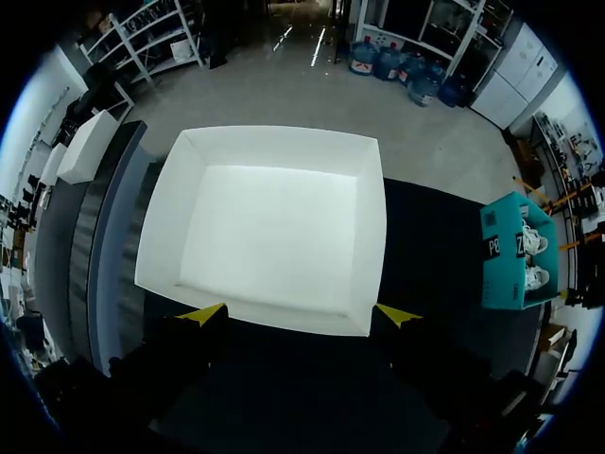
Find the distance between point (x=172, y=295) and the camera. Approx. 26.3 cm.
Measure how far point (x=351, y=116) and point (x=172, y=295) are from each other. Approx. 172.3 cm.
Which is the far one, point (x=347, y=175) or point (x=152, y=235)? Point (x=347, y=175).
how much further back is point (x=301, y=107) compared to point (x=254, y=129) Approx. 117.2 cm.
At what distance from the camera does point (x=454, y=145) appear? Approx. 140.3 cm.
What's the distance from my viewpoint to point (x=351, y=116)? Approx. 145.2 cm.
